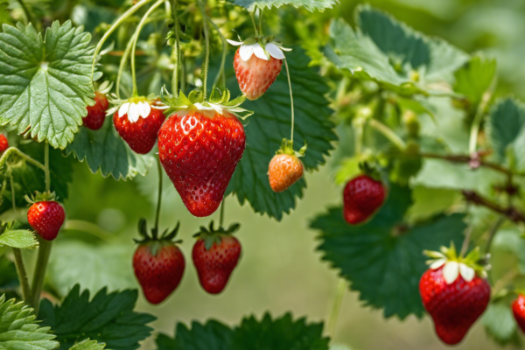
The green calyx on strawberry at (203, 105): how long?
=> about 3.5 cm
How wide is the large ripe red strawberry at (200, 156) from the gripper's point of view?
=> about 3.1 cm
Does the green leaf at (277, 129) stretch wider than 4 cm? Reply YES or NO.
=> YES
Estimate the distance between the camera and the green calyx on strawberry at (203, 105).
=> about 30.7 cm
